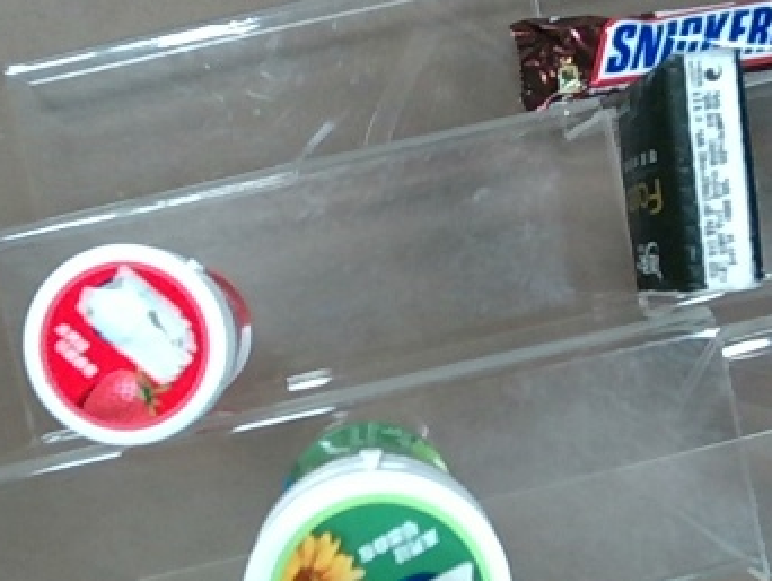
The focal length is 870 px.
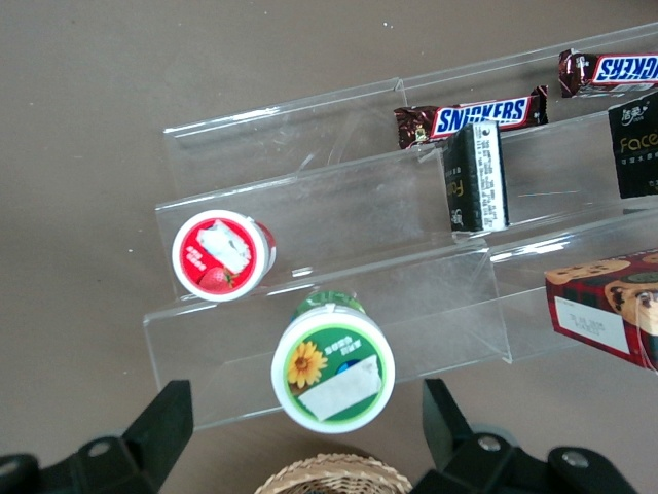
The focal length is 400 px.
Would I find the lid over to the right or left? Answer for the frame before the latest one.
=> Left.
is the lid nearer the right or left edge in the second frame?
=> Left.
